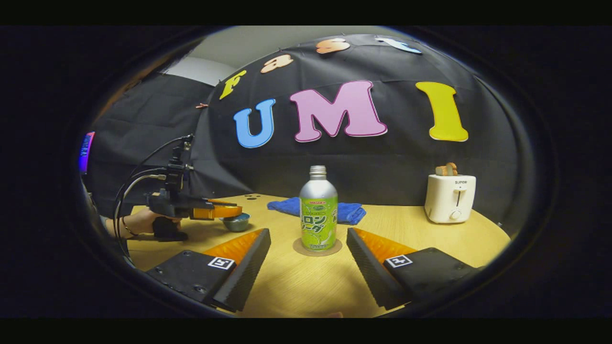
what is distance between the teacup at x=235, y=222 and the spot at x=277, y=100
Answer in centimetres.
64.1 centimetres
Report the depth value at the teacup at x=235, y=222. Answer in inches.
13.1 inches
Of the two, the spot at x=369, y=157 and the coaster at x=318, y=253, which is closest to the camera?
the coaster at x=318, y=253
